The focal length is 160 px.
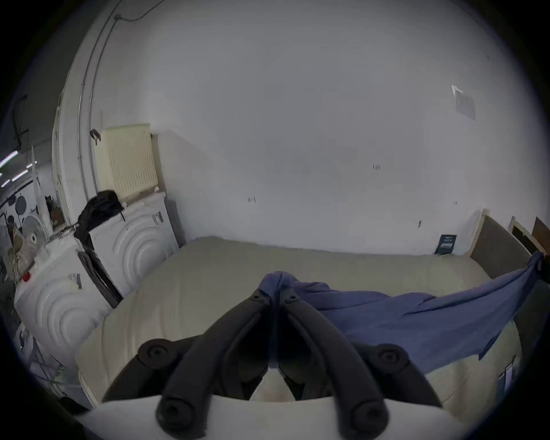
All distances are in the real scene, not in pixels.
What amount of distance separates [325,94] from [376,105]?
0.247m

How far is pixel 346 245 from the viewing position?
848mm

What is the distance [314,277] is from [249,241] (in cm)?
48.2

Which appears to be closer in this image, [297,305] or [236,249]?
[297,305]

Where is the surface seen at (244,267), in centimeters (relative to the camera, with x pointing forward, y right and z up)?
(75.8, -14.9, -22.7)

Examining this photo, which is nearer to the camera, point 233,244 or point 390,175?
point 390,175

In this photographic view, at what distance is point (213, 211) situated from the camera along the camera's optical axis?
0.984 m

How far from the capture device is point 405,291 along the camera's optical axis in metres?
0.506

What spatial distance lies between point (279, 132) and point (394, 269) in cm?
87.7

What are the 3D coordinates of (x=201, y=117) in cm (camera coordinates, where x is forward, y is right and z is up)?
(74.2, -42.1, 59.0)

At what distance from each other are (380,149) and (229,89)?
80.9cm

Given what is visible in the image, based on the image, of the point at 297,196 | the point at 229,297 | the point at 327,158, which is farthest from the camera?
the point at 297,196

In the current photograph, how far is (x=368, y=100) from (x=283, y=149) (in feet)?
1.585

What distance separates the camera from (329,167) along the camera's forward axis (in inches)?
28.08

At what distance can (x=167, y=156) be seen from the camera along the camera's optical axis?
35.56 inches

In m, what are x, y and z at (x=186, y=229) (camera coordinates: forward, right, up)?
(1.121, -0.675, -0.070)

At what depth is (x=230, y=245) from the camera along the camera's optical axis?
37.34 inches

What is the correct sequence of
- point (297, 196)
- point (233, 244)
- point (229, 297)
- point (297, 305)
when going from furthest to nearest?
1. point (233, 244)
2. point (297, 196)
3. point (229, 297)
4. point (297, 305)

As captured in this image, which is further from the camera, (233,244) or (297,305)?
(233,244)

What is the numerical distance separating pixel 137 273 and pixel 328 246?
1.127 m

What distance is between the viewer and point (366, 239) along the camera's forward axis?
31.74 inches

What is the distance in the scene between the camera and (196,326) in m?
0.443

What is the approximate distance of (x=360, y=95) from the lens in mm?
527
